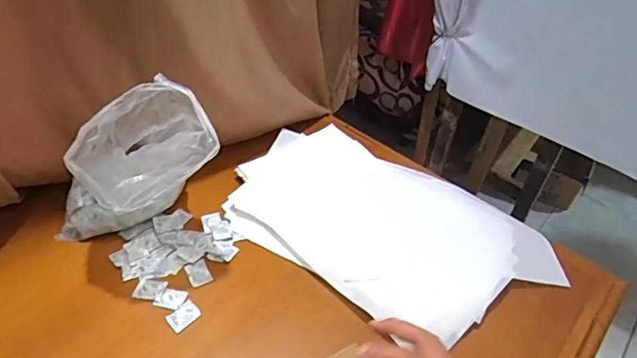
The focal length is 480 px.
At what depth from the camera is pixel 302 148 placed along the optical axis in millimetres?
860

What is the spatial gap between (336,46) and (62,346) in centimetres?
75.1

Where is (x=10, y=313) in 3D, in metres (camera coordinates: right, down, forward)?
(-0.396, 0.173, 0.621)

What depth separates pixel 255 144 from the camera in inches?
33.14

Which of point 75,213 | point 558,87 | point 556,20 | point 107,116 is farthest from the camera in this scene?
point 558,87

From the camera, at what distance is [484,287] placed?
0.67 m

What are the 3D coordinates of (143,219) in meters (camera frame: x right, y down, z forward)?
(-0.258, 0.059, 0.710)

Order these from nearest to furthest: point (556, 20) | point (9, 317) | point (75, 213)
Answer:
point (9, 317) < point (75, 213) < point (556, 20)

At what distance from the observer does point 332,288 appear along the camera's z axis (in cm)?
66.3

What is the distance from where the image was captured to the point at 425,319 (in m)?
0.64

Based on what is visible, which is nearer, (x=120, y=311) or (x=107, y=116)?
(x=107, y=116)

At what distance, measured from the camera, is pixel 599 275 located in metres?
0.70

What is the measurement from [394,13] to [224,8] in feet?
2.78

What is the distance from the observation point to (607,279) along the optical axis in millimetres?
699

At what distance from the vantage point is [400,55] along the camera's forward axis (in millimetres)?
1430

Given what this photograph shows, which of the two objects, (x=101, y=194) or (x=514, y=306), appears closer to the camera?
(x=101, y=194)

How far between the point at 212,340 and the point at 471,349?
36.2 cm

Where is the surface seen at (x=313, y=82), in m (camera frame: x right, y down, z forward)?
(-0.011, -0.187, 0.942)

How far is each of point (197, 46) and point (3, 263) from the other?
0.41 meters

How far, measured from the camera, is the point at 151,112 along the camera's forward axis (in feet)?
1.99

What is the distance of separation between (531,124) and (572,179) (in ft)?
1.41

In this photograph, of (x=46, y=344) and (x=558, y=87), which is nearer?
(x=46, y=344)

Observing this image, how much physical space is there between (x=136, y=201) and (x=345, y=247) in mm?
299
